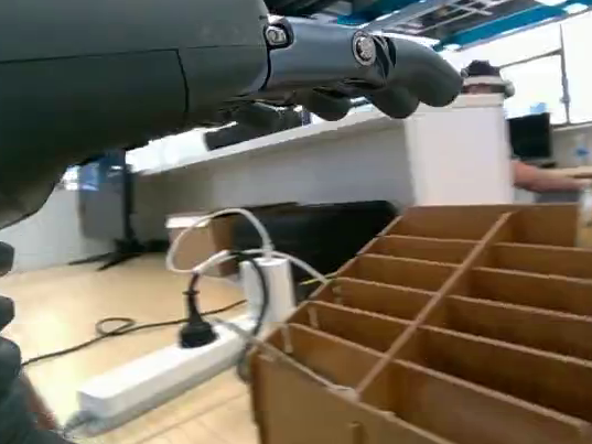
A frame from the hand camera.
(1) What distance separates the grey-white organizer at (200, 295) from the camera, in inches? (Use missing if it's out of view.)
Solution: missing
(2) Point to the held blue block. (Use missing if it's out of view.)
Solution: missing
(3) What's the camera depth reading for the organizer at (523, 329), in inches? (Use missing if it's out of view.)
Solution: 8.8 in
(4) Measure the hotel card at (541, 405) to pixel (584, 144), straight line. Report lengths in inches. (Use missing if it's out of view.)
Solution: missing
